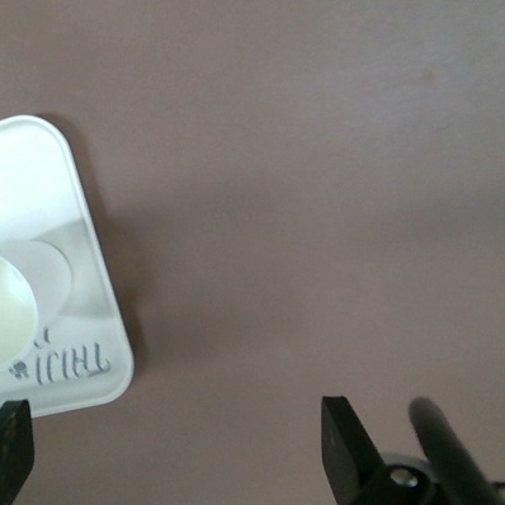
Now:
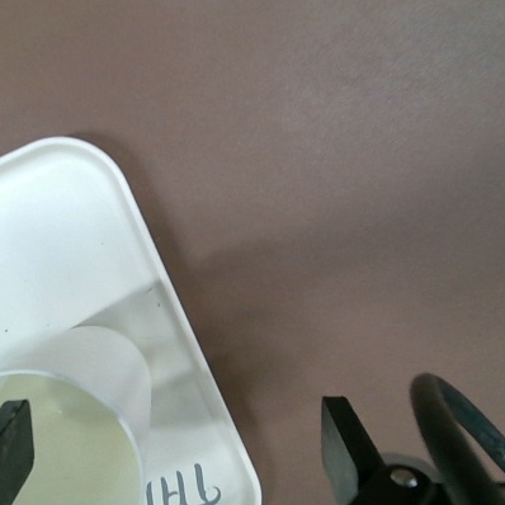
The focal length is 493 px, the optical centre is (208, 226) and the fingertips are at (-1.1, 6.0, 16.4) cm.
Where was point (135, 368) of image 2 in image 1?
[62, 273]
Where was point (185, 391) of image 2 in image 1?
[94, 295]
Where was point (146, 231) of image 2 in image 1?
[79, 186]
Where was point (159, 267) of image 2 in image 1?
[84, 211]
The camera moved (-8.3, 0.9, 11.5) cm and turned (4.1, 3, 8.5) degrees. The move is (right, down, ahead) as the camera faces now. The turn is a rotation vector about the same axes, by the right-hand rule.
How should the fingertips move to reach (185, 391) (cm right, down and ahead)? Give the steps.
In image 1: (94, 295)
Lens distortion: small
With the camera's turn undone = (94, 295) rotated by (-4.1, -3, -8.5) degrees = (79, 351)
Shift in x = 79 - 185 = -106 px
Pixels from centre = 79 - 208 = -129 px
Depth = (focal length · move right - pixels from centre · move ahead) / shift = (493 · (-8.3) - (-129) · 11.5) / (-106) = (-4091.9 - (-1483.5)) / (-106) = -2608.4 / (-106) = 24.6 cm
Right of the camera = (x - centre x) · depth / focal length = (185 - 208) · 24.6 / 493 = -1.1 cm
Down from the camera = (y - centre y) · depth / focal length = (391 - 226) · 24.6 / 493 = 8.2 cm
From the fingertips = (right, down, depth) - fingertips = (-1.1, 8.2, 24.6) - (-1.1, 6.0, 16.4) = (0.0, 2.2, 8.2) cm
Between the fingers? no
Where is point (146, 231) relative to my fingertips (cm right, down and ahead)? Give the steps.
In image 1: (79, 186)
Lens distortion: small
With the camera's turn undone = (79, 186) rotated by (-4.1, -3, -8.5) degrees = (49, 243)
Shift in x = 49 - 146 = -97 px
Pixels from centre = 49 - 208 = -159 px
Depth = (focal length · move right - pixels from centre · move ahead) / shift = (493 · (-8.3) - (-159) · 11.5) / (-97) = (-4091.9 - (-1828.5)) / (-97) = -2263.4 / (-97) = 23.3 cm
Right of the camera = (x - centre x) · depth / focal length = (146 - 208) · 23.3 / 493 = -2.9 cm
Down from the camera = (y - centre y) · depth / focal length = (231 - 226) · 23.3 / 493 = 0.2 cm
From the fingertips = (right, down, depth) - fingertips = (-2.9, 0.2, 23.3) - (-1.1, 6.0, 16.4) = (-1.8, -5.8, 6.9) cm
Between the fingers? no
